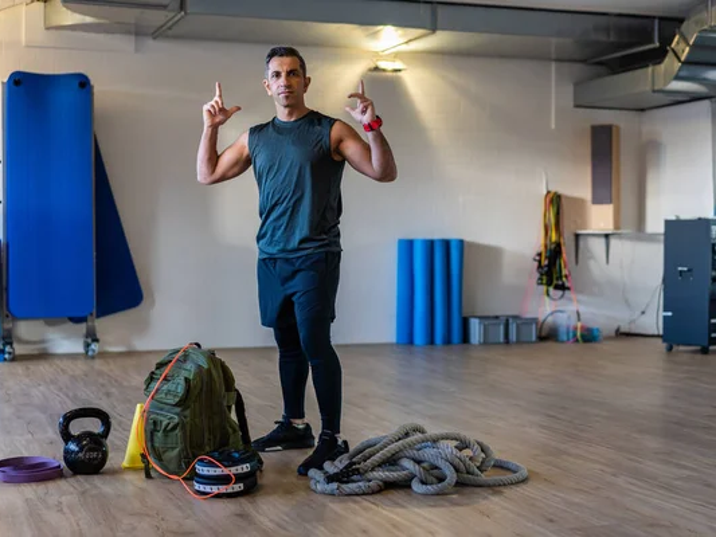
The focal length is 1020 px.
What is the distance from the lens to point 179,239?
335 inches

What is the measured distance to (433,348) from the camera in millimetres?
8737

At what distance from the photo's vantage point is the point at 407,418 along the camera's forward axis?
523cm

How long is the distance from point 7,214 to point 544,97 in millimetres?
5036

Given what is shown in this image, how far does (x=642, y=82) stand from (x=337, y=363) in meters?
5.86

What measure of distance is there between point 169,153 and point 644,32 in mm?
4144

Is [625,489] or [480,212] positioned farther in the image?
[480,212]

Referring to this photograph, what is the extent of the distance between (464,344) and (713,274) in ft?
7.24

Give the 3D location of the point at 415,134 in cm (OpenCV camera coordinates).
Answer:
(52, -121, 921)

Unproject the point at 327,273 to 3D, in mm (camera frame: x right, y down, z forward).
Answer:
(-118, 18, 3905)

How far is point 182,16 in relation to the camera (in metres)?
7.54

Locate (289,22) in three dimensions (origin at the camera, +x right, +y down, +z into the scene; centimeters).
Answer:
(-52, -187, 774)

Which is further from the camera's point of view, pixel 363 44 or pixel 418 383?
pixel 363 44

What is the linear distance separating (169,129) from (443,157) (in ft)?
8.27

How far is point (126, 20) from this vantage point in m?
7.71

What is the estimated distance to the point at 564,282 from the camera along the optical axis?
962 centimetres

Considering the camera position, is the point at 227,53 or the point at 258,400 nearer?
the point at 258,400

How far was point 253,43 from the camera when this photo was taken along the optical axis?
866cm

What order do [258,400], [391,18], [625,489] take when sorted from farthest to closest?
[391,18], [258,400], [625,489]

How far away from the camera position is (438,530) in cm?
316

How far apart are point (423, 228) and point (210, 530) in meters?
6.35

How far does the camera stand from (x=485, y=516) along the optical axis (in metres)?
3.33

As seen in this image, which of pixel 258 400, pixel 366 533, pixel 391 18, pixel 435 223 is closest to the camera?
pixel 366 533
